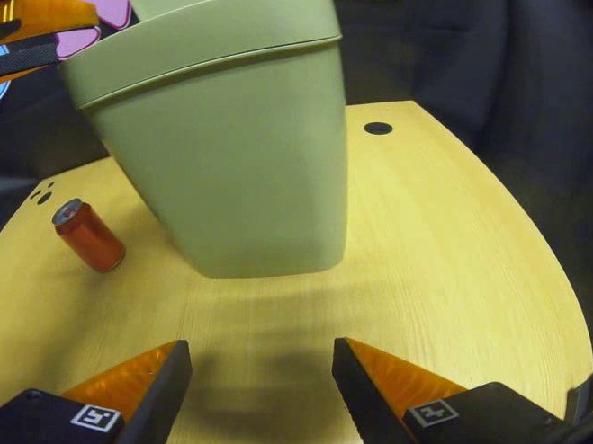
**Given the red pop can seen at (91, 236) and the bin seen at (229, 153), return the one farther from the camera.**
The red pop can.

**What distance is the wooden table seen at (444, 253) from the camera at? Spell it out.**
Twenty-eight centimetres.

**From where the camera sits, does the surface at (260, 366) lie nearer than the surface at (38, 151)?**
Yes.

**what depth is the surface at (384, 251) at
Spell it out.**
Thirty centimetres.

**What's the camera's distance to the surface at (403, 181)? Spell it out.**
Thirty-eight centimetres.

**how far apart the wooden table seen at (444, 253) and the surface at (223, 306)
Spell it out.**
Twenty-four centimetres.

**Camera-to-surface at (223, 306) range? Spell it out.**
Twenty-eight centimetres.

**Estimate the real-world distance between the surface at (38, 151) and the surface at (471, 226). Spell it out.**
Ninety-nine centimetres.

